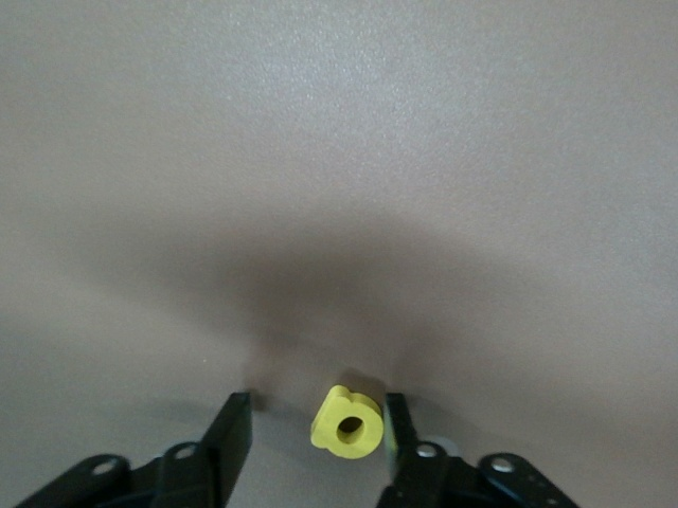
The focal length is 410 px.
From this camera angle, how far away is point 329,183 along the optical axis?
142 millimetres

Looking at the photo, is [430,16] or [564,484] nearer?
[430,16]

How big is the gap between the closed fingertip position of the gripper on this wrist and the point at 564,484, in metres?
0.107

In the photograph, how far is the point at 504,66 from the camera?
13.4cm

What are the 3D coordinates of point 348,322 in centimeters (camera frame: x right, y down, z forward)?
(0.2, 2.4, 15.2)

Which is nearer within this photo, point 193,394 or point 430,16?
point 430,16

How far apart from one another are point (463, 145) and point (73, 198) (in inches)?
5.36

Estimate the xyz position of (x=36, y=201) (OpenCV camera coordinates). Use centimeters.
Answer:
(-10.7, -2.0, 14.2)

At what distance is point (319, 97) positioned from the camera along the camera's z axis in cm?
13.6

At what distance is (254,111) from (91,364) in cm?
11.3

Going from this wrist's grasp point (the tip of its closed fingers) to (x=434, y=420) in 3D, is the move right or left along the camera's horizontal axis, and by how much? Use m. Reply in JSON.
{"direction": "right", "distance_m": 0.047}

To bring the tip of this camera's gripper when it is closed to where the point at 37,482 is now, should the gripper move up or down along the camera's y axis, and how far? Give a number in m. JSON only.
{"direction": "down", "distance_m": 0.028}

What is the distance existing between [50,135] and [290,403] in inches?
5.02

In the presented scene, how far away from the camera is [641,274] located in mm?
150

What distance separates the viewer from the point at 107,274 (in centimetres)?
14.8

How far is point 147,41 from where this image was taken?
132mm

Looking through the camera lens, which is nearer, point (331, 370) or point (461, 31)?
point (461, 31)

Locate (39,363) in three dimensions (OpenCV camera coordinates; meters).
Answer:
(-0.115, 0.040, 0.155)

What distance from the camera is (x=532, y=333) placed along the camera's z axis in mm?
155

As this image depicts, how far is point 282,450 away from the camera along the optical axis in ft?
0.538

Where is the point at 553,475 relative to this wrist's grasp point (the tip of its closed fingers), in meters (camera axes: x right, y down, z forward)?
(0.097, 0.027, 0.003)

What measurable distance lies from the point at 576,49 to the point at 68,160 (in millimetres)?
175

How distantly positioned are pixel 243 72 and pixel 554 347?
150mm

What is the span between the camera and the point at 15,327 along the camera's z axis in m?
0.152

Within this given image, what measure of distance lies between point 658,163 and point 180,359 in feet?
0.611
